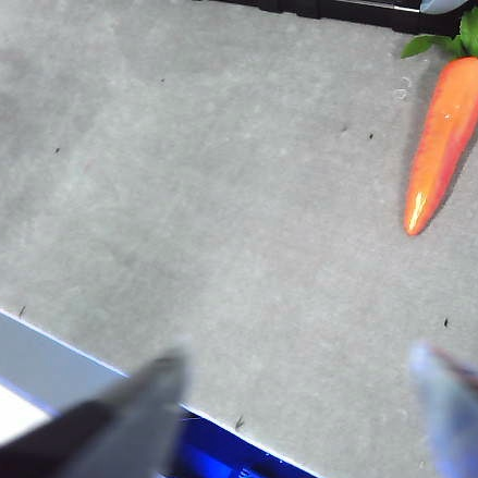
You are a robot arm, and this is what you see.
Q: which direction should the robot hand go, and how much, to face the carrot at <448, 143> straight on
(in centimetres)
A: Right by 10.4 centimetres; up by 2.2 centimetres
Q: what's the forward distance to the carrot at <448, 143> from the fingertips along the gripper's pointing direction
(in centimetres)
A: 24.6 centimetres
